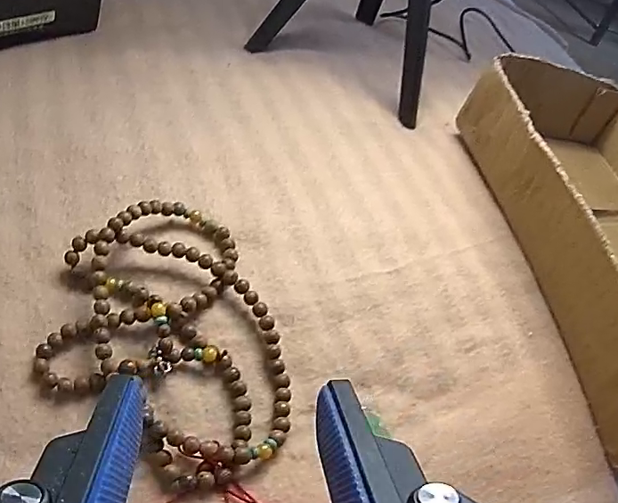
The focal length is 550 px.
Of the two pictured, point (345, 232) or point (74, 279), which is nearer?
point (74, 279)

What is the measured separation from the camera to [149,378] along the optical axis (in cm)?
20.6

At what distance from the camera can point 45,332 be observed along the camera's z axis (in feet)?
0.67

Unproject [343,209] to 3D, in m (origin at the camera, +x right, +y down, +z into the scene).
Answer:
(0.019, -0.023, 0.295)

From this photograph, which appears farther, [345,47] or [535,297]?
[345,47]

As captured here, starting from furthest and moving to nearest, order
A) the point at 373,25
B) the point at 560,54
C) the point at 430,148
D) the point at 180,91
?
the point at 560,54, the point at 373,25, the point at 430,148, the point at 180,91

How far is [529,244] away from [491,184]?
0.167ft

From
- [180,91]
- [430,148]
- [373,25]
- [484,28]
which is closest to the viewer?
[180,91]

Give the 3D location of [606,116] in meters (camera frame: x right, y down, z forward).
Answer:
(0.254, -0.111, 0.403)

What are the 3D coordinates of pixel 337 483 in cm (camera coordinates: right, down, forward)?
(0.6, 4.3, 9.6)

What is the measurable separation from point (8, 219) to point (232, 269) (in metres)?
0.11

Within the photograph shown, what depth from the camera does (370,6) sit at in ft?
1.41

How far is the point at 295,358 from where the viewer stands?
0.23 meters

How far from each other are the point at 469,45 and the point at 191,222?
34.8 cm

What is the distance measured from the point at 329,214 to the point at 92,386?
0.15m

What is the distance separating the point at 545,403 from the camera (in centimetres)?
25.7

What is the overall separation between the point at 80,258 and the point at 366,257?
140 mm

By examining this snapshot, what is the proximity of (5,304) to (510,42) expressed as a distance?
519 mm

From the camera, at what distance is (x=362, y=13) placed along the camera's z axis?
1.452ft

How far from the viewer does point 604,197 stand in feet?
1.24

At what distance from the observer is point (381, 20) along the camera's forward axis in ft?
1.50

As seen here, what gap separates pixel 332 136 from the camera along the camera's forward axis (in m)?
0.33
